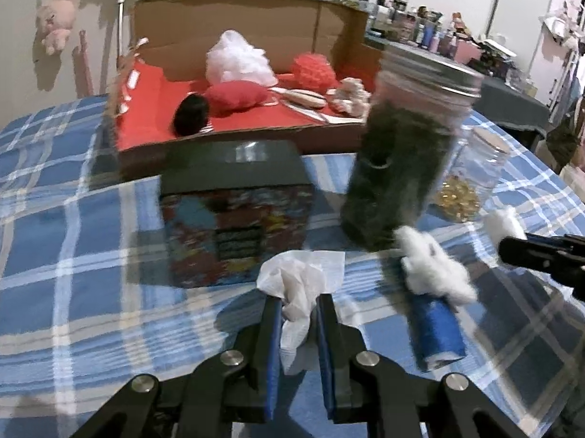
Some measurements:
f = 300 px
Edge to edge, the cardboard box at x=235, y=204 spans 65 millimetres.
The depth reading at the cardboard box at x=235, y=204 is 121 millimetres.
